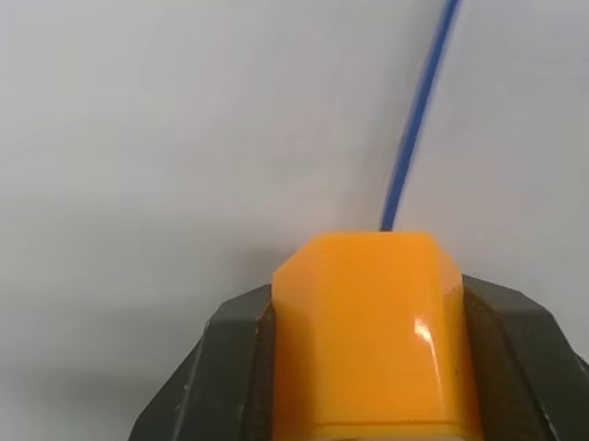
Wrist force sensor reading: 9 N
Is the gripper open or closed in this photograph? Partly open, with its fingers apart
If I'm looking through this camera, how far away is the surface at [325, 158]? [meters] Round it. 0.12 meters
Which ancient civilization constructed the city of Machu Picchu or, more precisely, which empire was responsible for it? Machu Picchu was constructed by the Inca Empire.
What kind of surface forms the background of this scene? The background is a plain, pale grey or whitish surface.
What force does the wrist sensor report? The wrist sensor reports a force of 9 N.
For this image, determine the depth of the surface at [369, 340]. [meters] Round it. 0.08 meters
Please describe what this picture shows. The picture shows a smooth orange object with angled corners between two dark gripper fingers, with a thin blue line extending beyond it across a pale background.
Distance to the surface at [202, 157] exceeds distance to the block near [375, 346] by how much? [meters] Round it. 0.05 meters
